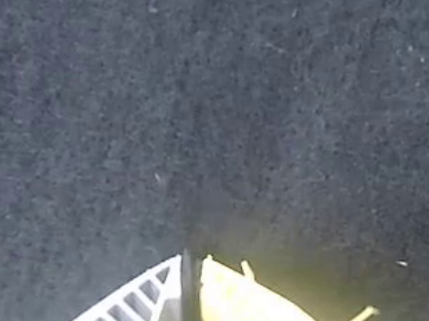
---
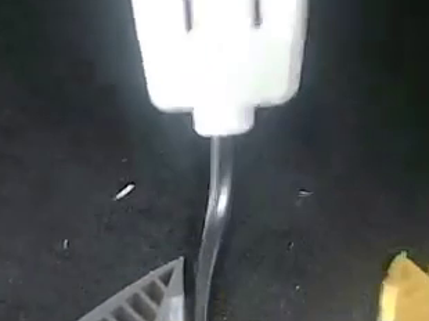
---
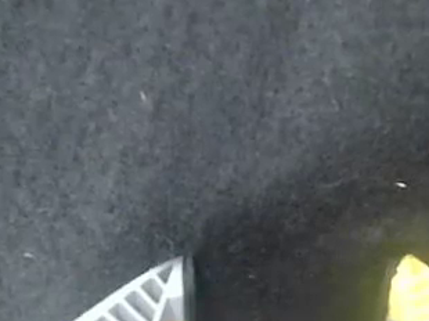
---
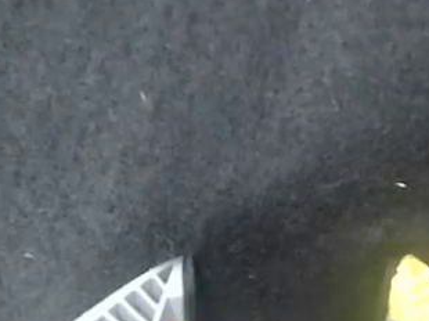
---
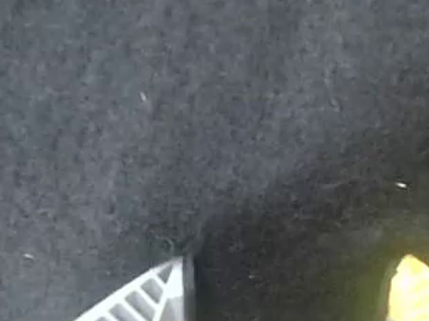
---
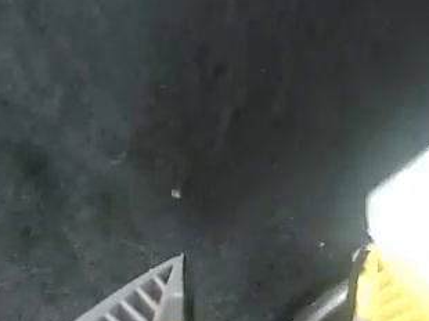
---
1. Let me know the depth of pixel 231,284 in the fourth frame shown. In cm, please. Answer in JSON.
{"result_cm": 12.0}
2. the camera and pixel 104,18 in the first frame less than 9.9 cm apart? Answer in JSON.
{"result": false}
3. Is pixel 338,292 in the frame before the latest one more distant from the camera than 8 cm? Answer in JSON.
{"result": true}
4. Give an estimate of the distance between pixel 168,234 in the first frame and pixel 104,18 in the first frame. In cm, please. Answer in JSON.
{"result_cm": 4.5}
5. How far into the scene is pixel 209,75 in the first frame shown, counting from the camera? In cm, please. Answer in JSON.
{"result_cm": 12.6}
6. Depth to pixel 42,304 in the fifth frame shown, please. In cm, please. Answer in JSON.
{"result_cm": 12.1}
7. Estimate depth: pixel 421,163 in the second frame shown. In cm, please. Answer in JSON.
{"result_cm": 15.6}
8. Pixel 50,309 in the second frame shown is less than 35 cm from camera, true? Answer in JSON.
{"result": true}
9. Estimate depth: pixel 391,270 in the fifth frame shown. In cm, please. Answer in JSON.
{"result_cm": 11.4}
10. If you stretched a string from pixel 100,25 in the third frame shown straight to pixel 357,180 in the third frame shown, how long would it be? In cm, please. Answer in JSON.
{"result_cm": 5.4}
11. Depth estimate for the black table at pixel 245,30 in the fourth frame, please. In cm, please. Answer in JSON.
{"result_cm": 11.1}
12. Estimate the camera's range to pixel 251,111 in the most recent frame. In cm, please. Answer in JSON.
{"result_cm": 13.3}
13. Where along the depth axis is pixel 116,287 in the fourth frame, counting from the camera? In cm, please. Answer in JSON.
{"result_cm": 12.1}
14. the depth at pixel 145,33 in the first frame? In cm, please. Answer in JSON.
{"result_cm": 12.9}
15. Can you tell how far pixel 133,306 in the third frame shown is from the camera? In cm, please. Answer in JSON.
{"result_cm": 10.3}
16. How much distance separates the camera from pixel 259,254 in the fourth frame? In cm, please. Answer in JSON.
{"result_cm": 11.8}
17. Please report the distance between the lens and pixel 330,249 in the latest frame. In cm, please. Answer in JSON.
{"result_cm": 13.7}
